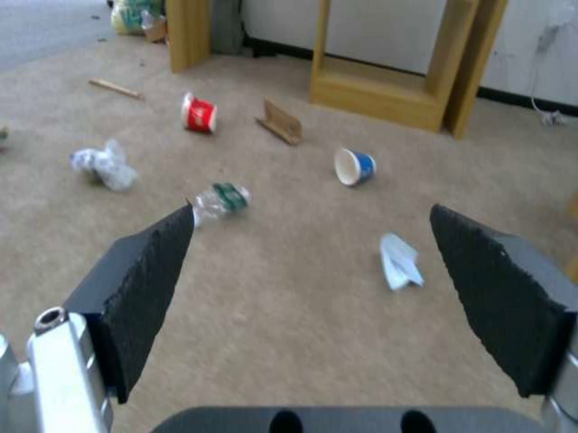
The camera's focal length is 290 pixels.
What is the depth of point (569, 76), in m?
1.561
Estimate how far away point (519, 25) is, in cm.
153.5
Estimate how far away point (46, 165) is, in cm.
78.2
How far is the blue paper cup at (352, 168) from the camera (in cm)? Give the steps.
True size ≈ 12.1 cm
Edge pixels: (335, 164), (373, 174)
Size in pixels = √((373 - 335)² + (174 - 164)²) = 39 px
Distance from the camera = focal length × true size / size in pixels = 290 × 12.1 / 39 = 90.0 cm
